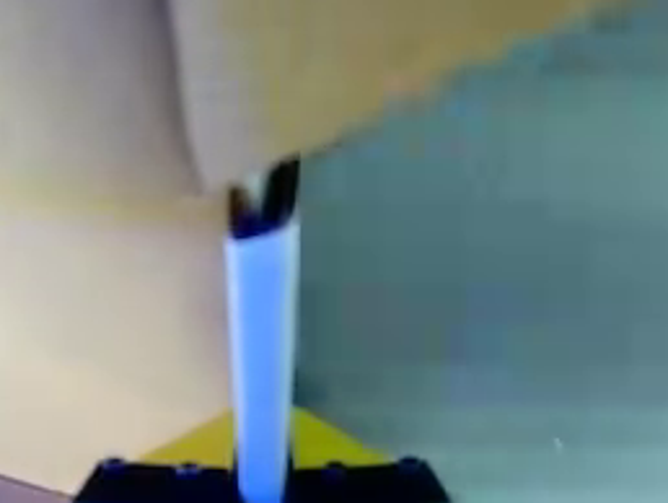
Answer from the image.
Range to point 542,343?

4.5 in.

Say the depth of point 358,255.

4.0 in.

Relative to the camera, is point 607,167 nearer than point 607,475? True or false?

True.

